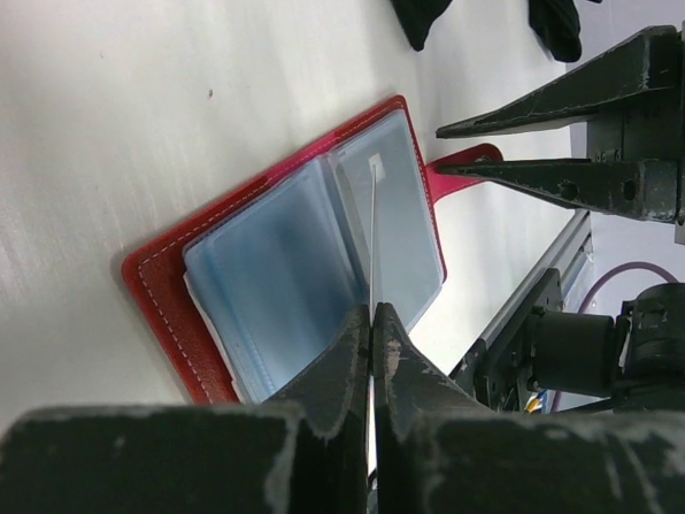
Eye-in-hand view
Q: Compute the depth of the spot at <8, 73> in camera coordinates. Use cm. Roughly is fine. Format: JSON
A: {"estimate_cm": 11}
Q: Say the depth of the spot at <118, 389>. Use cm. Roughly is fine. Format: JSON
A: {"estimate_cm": 13}
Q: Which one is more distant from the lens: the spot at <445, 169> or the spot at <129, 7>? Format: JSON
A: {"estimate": "spot at <445, 169>"}
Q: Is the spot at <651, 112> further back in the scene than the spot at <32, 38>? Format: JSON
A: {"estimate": true}
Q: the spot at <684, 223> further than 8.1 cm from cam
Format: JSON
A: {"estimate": true}
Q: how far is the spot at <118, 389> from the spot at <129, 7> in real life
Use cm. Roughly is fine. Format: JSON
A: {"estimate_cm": 10}
